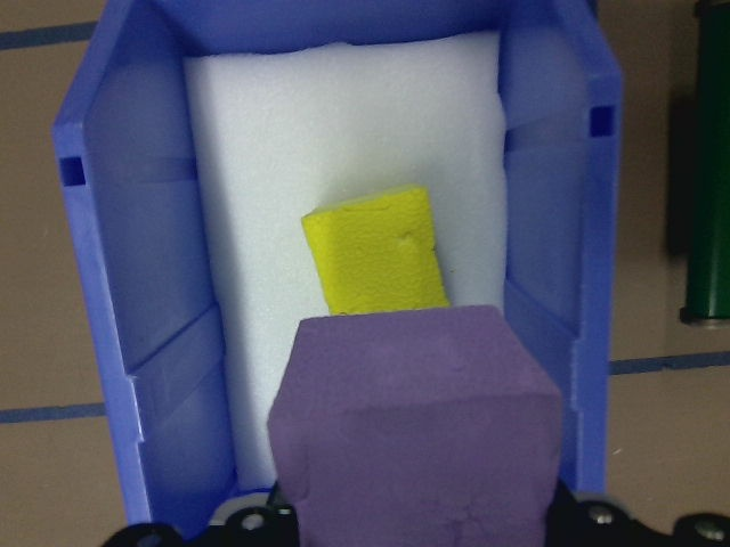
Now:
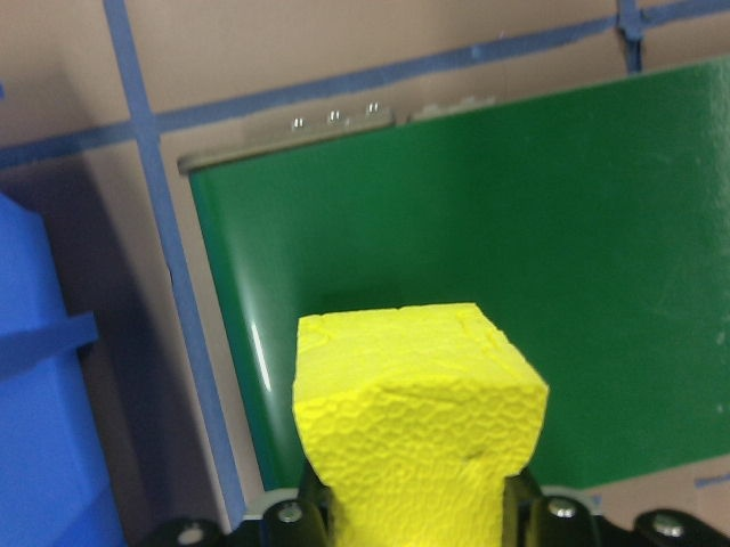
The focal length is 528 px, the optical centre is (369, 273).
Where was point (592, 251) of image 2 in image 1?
out of view
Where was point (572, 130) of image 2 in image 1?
out of view
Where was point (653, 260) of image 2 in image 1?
out of view
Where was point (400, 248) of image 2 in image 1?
out of view
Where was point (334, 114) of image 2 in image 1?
out of view
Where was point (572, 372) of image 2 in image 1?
out of view
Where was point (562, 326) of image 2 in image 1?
out of view
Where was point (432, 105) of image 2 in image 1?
out of view
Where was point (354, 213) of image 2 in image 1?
out of view
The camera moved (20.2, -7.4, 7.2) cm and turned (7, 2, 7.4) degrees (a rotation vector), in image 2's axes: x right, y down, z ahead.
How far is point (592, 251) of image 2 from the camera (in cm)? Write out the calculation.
Match in image 1: out of view, so can't triangulate
Depth ≈ 19.8 cm
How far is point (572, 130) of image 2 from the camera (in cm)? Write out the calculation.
Match in image 1: out of view, so can't triangulate
Depth ≈ 19.4 cm
